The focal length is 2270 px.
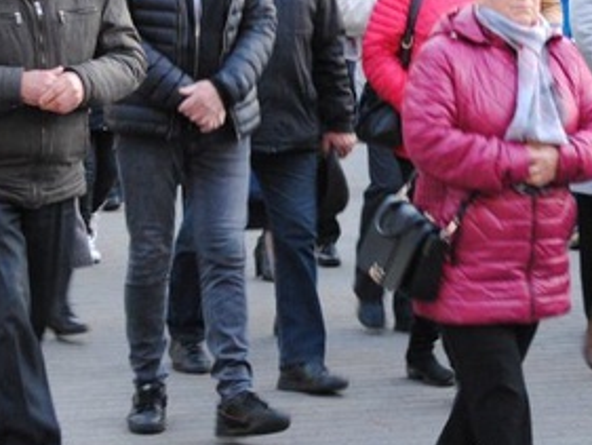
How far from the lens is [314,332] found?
28.3 feet

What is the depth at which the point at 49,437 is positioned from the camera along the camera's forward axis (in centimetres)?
687

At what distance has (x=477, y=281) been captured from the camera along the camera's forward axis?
6178mm

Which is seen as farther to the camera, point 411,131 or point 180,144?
point 180,144

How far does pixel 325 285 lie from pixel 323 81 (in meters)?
2.96

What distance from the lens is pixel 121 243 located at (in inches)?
530

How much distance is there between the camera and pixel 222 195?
782 cm

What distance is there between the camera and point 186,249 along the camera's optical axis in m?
9.18

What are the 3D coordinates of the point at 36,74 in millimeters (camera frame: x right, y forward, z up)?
(-768, 6773, 438)

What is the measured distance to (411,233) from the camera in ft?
20.3

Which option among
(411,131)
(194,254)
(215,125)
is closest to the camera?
(411,131)

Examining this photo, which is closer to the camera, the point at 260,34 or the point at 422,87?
the point at 422,87

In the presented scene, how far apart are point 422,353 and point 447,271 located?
2.66 meters

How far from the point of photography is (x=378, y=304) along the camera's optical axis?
10153mm

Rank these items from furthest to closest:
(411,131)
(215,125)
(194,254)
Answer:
(194,254) > (215,125) > (411,131)

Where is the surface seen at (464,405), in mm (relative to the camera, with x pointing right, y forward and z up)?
(474, 6397, -515)

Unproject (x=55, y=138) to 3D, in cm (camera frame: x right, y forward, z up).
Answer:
(-72, 689, 25)

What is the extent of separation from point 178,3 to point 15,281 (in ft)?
4.56

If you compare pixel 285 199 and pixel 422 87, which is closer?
pixel 422 87

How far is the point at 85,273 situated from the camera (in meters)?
12.3

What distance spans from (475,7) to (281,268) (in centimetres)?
242

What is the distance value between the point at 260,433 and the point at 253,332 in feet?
8.16

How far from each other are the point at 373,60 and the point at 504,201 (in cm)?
239
